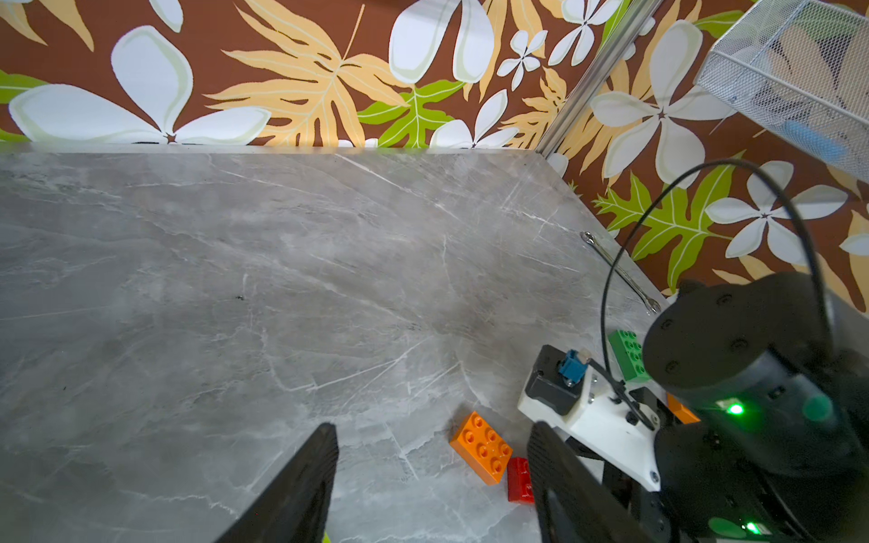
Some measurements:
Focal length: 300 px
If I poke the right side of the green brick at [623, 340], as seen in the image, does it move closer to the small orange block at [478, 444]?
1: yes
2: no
1

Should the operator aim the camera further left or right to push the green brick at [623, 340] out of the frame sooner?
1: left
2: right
1

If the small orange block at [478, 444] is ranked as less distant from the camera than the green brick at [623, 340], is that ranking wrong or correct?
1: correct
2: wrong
1

